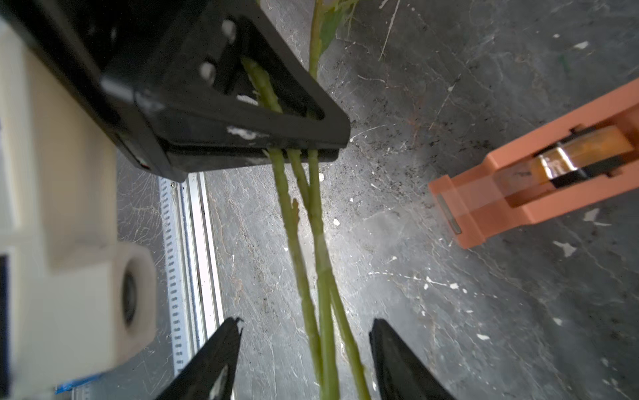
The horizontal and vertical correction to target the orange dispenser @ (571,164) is 13.2 cm to the right and 5.3 cm up.
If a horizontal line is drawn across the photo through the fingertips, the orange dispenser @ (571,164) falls above it.
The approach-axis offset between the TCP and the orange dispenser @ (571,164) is 4.7 cm.
